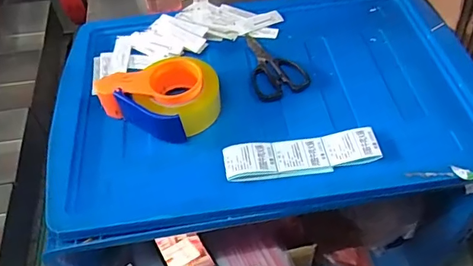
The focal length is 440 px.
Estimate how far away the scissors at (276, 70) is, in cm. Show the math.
Opposite edges: (246, 42), (310, 81)
True span across the line of sight ≈ 12.4 cm
Apparent span = √((310 − 246)² + (81 − 42)²) = 75 px
Depth = focal length × true span ÷ apparent span = 440 × 12.4 ÷ 75 = 72.7 cm
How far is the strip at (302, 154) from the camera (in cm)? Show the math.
Opposite edges: (224, 166), (379, 145)
True span across the line of sight ≈ 21.2 cm
Apparent span = √((379 − 224)² + (166 − 145)²) = 156 px
Depth = focal length × true span ÷ apparent span = 440 × 21.2 ÷ 156 = 59.8 cm
